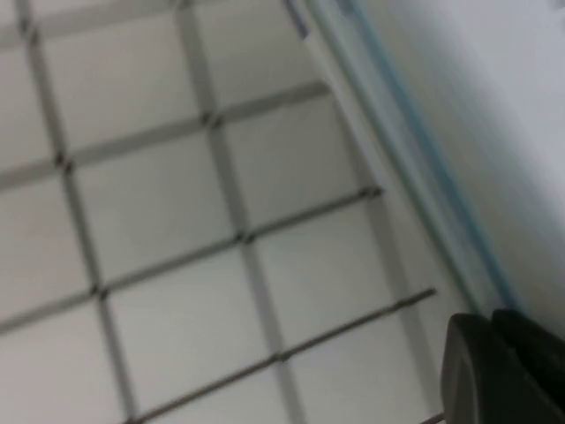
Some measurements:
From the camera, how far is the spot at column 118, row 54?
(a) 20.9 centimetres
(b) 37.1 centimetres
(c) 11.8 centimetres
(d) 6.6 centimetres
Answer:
a
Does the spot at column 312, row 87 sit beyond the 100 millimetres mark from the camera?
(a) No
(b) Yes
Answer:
b
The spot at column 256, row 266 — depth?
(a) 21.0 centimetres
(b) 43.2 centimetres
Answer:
a
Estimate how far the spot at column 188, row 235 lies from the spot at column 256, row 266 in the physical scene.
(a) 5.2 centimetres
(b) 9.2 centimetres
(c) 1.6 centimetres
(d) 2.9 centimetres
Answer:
d
